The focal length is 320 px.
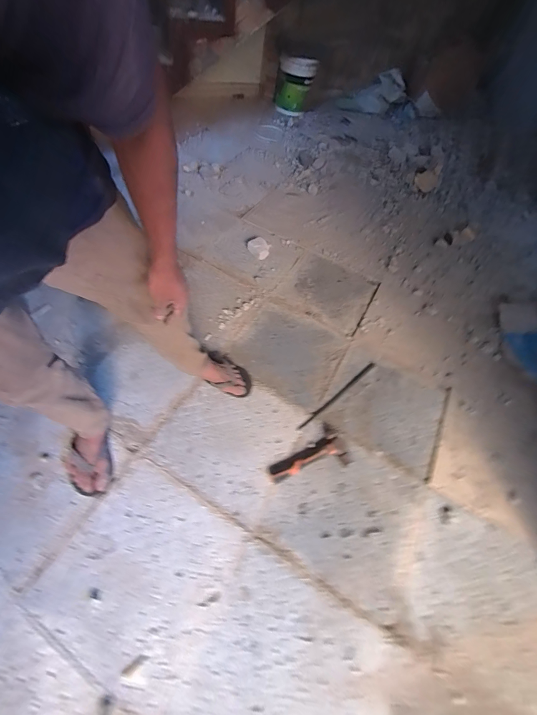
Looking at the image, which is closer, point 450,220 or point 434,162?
point 450,220

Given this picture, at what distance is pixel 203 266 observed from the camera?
4.511 ft

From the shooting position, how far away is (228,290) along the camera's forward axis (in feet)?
4.336

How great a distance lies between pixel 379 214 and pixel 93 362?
163.5 centimetres

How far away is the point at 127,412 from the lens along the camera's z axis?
39.37 inches

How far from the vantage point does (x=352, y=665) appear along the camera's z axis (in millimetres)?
782

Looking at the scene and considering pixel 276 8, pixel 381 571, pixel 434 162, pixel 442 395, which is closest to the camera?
pixel 381 571

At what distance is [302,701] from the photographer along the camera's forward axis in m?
0.742

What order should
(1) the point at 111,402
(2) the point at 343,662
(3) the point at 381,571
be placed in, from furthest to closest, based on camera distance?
(1) the point at 111,402 → (3) the point at 381,571 → (2) the point at 343,662

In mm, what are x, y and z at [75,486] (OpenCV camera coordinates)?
(-521, 336, 863)

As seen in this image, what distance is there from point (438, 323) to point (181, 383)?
107.6cm

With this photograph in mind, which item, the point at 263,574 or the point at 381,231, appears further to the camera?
the point at 381,231

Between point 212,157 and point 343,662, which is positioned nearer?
point 343,662

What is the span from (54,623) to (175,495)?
0.345 m

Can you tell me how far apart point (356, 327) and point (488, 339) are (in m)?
0.543

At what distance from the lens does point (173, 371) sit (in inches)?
42.56

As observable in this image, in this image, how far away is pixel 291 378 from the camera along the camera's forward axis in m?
1.151

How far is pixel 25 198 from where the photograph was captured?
20.9 centimetres

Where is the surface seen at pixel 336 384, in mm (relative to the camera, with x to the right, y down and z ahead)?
(238, 84, 1161)

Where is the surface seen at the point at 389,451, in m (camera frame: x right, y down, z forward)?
(0.378, 0.286, 1.056)

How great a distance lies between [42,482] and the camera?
868 millimetres

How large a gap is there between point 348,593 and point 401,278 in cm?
121.4

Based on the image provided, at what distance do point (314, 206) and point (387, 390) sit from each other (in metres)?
1.133
